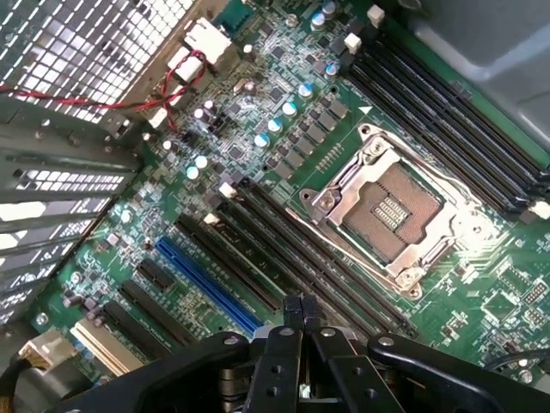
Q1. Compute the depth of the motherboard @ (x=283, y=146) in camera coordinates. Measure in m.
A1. 0.219 m.

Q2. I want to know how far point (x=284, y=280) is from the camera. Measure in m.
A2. 0.221 m.

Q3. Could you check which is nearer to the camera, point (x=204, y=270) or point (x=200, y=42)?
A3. Point (x=200, y=42).

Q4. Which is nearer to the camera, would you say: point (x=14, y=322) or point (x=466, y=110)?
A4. Point (x=466, y=110).

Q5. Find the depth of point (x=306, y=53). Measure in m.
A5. 0.215 m.

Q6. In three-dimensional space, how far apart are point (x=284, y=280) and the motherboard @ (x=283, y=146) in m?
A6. 0.087 m.

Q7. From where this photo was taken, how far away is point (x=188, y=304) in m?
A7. 0.232 m.

